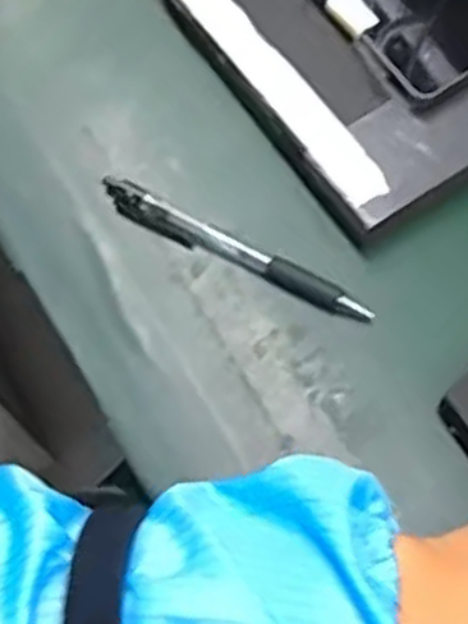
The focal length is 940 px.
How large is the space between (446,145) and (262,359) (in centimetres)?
13.4

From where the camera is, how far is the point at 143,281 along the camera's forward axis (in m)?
0.444

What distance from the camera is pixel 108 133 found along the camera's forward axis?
47.3cm

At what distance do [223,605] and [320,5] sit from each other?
28.7 centimetres

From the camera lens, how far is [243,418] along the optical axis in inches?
16.32

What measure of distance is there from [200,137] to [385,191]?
10.2cm

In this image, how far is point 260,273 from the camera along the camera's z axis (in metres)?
0.441

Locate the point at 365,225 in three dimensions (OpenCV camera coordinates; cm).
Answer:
(6.0, -4.0, 42.4)

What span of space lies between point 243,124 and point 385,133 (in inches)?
2.91

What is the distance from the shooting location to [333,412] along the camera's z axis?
1.383 feet

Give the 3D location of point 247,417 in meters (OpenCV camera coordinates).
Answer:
(0.007, 0.046, 0.414)

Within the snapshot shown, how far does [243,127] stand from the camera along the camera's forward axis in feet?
1.540

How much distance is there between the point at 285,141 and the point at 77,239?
109mm

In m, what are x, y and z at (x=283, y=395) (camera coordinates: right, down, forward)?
(0.023, 0.038, 0.426)

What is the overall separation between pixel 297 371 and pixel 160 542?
4.60 inches

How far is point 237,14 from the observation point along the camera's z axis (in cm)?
46.7

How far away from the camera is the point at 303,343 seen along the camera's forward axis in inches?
17.05

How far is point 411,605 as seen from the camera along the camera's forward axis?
0.341 meters
